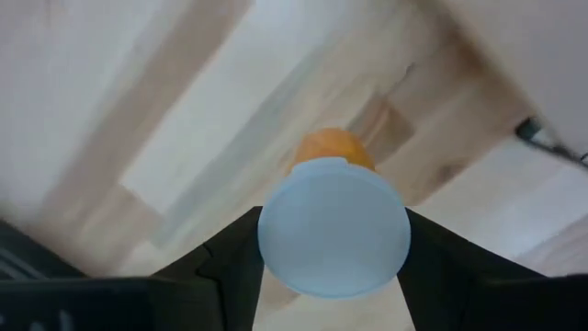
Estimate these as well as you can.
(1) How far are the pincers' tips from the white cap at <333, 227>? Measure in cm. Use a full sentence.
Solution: The separation between the fingertips and the white cap at <333, 227> measures 2.7 cm.
